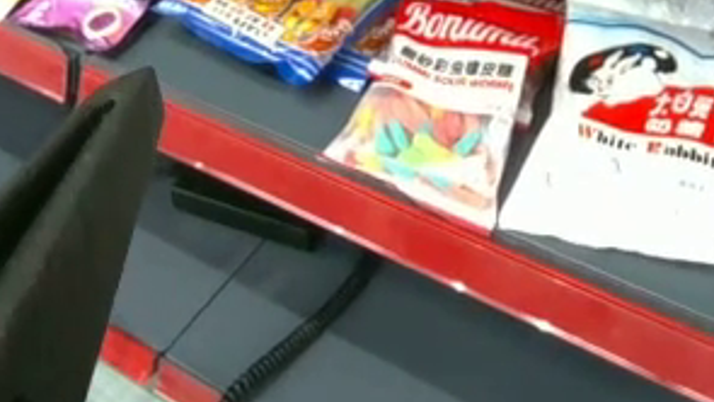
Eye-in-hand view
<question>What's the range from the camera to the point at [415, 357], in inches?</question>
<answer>35.4</answer>
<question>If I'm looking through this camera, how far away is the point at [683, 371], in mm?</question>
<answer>473</answer>
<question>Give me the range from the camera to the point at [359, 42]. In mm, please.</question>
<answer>608</answer>
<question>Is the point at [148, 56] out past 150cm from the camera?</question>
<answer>no</answer>
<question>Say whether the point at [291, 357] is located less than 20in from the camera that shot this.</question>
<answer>no</answer>
